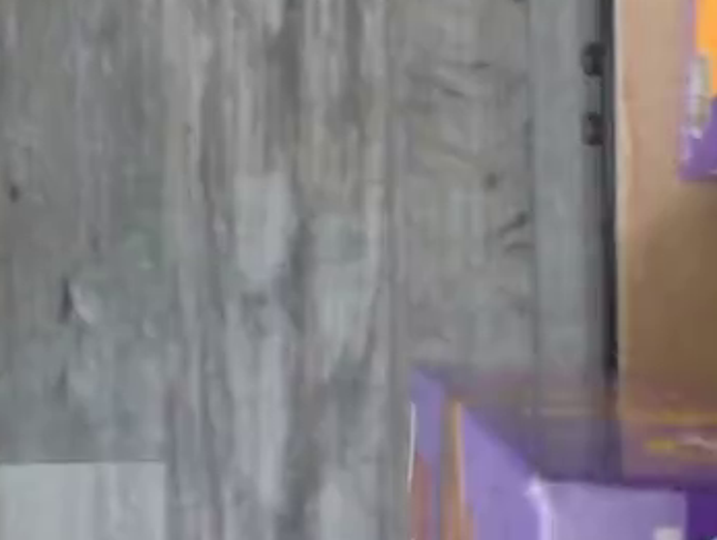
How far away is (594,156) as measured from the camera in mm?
409

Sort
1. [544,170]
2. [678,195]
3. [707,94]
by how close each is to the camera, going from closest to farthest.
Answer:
1. [707,94]
2. [678,195]
3. [544,170]

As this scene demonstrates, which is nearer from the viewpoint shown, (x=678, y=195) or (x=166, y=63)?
(x=678, y=195)

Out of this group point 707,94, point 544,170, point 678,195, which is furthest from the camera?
point 544,170

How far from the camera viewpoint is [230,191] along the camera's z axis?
16.13 inches

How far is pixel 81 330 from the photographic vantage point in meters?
0.410

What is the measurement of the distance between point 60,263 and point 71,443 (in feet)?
0.192

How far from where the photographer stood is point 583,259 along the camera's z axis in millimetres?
409

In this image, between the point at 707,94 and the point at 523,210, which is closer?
the point at 707,94

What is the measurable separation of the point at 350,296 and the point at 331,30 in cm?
8.8

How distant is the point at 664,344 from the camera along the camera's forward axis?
342 mm

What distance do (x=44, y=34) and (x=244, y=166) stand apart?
0.258 ft

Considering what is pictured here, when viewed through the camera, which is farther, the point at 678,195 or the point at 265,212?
the point at 265,212

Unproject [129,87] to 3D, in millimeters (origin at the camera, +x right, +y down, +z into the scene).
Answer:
(-75, -60, 410)

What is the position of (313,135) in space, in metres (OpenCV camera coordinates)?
(-0.015, -0.044, 0.410)

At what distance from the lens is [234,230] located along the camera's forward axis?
410mm

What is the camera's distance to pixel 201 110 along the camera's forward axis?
41.0cm

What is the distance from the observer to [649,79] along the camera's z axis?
1.124 ft

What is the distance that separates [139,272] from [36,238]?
0.116ft

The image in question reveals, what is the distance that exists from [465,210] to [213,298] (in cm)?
8.8

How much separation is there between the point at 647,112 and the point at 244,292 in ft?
0.474

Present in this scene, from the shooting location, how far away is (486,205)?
0.409 metres

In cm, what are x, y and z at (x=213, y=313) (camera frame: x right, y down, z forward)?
(-4.8, 1.4, 41.0)
